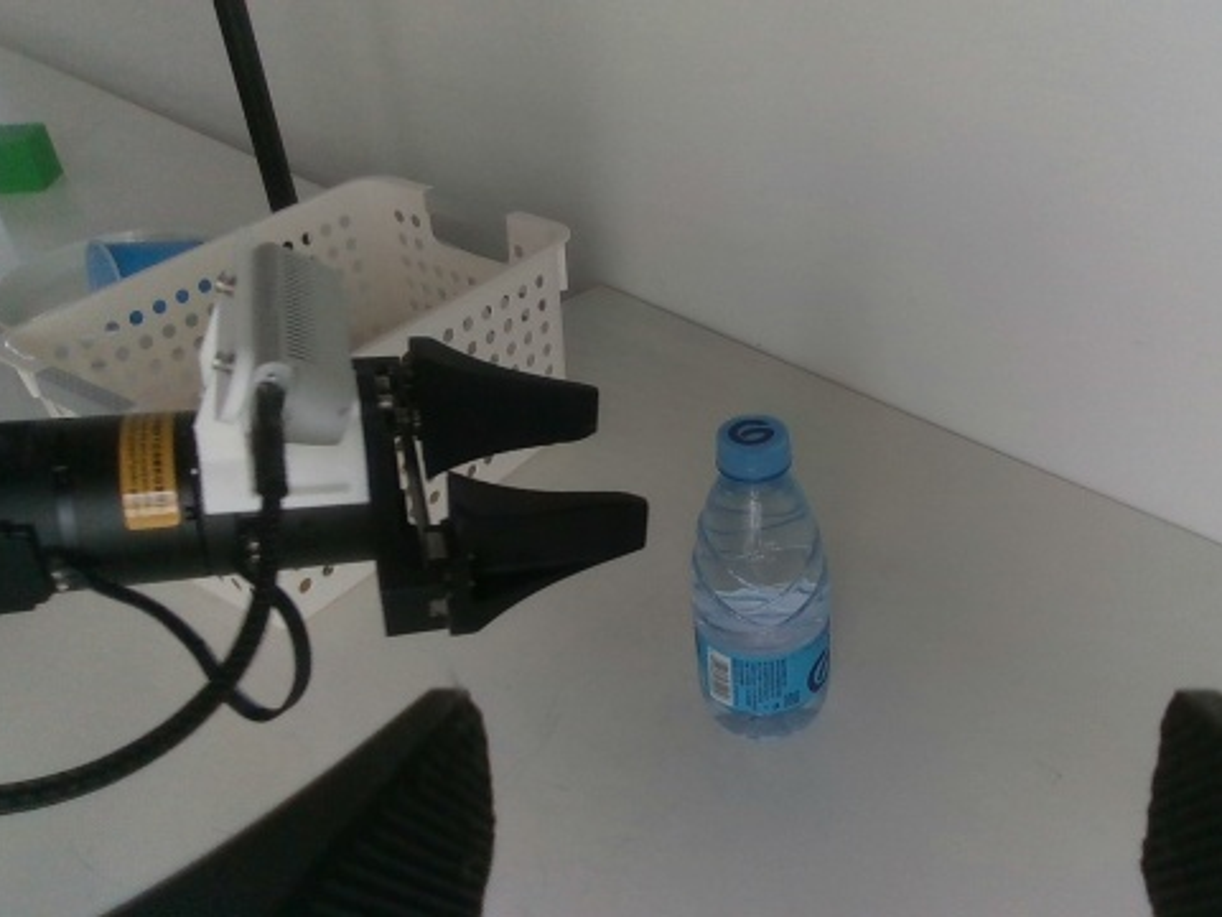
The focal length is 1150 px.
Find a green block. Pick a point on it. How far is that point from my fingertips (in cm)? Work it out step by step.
Where the fingertips would meet: at (818, 775), depth ~ 11.9 cm
Green block: at (19, 159), depth ~ 106.4 cm
Forward = object depth - fingertip depth = 106.4 - 11.9 = 94.5 cm
Right of the fingertips ~ -67.9 cm
Down from the fingertips ~ -31.4 cm
Distance = sqrt(forward**2 + right**2 + down**2) = sqrt(94.5**2 + (-67.9)**2 + (-31.4)**2) = 120.5 cm
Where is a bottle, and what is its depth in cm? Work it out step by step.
Position in the image: (765, 592)
Opposite edges: (754, 415), (766, 716)
Span in the image = sqrt((766 - 754)**2 + (716 - 415)**2) = 301 px
Actual span ~ 14.3 cm
Distance = focal length * actual span / span in the image = 1150 * 14.3 / 301 = 54.6 cm
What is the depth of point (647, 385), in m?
0.860
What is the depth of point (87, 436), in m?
0.343
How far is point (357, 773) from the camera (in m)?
0.096
